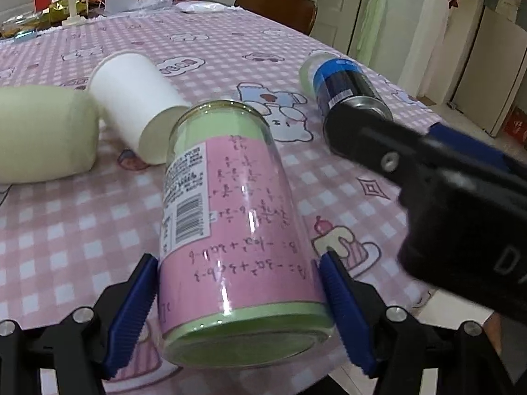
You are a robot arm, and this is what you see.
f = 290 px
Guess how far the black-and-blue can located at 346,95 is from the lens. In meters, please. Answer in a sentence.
The camera is separated from the black-and-blue can located at 346,95 by 0.223 meters.
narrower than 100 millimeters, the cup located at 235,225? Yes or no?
yes
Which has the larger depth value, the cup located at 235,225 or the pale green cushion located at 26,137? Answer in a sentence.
Of the cup located at 235,225 and the pale green cushion located at 26,137, the more distant from the viewpoint is the pale green cushion.
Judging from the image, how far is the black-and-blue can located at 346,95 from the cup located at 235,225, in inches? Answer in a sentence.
Measured point to point, the black-and-blue can located at 346,95 and the cup located at 235,225 are 7.0 inches apart.
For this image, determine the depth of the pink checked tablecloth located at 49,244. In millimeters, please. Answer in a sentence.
From the lens, the pink checked tablecloth located at 49,244 is about 154 millimeters away.
